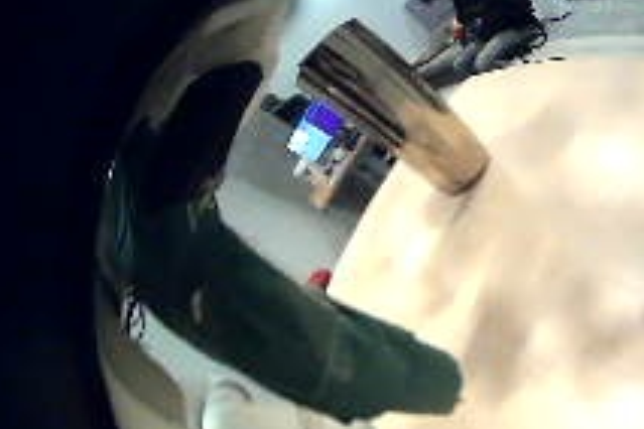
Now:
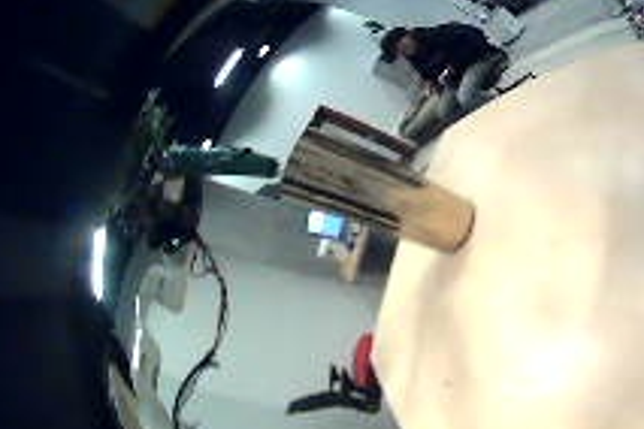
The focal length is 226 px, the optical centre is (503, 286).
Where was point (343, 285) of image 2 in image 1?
[310, 211]
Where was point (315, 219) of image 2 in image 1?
[299, 138]
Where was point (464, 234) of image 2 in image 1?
[470, 179]
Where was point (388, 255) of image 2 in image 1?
[367, 190]
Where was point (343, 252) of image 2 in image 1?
[319, 176]
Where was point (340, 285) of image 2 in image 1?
[307, 210]
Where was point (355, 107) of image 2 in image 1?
[374, 34]
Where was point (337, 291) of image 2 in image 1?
[303, 215]
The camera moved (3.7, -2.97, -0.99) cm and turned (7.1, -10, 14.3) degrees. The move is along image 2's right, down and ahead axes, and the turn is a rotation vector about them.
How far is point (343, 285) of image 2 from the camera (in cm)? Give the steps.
Same point in image 1: (310, 211)
Lens distortion: too large to triangulate
Depth: about 242.1 cm
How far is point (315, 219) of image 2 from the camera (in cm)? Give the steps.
Same point in image 1: (299, 138)
Lens distortion: too large to triangulate
Depth: about 168.6 cm
